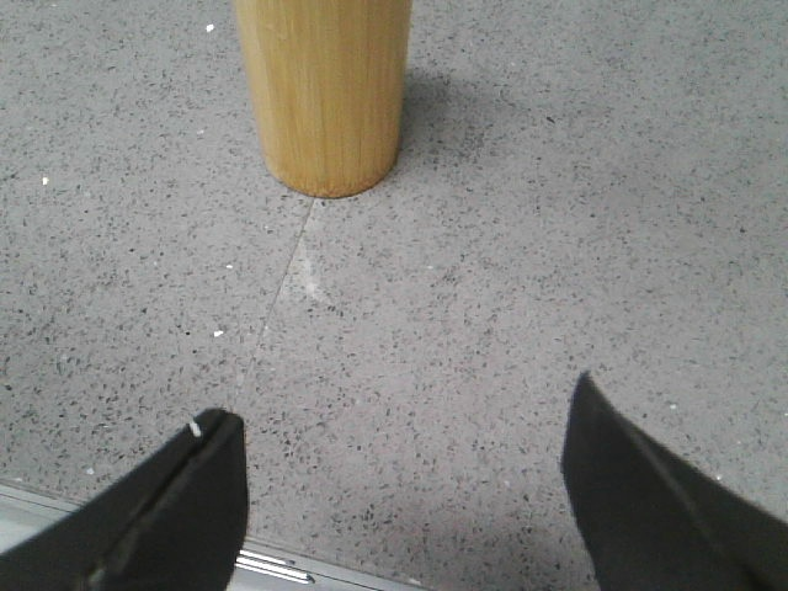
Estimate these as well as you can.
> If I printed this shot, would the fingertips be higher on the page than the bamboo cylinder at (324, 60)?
No
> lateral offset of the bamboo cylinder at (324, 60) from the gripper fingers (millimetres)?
Left by 33 mm
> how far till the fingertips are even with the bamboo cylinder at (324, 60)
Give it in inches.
About 7.1 in
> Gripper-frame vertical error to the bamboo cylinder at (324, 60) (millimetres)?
Up by 68 mm
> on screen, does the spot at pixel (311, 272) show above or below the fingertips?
Above
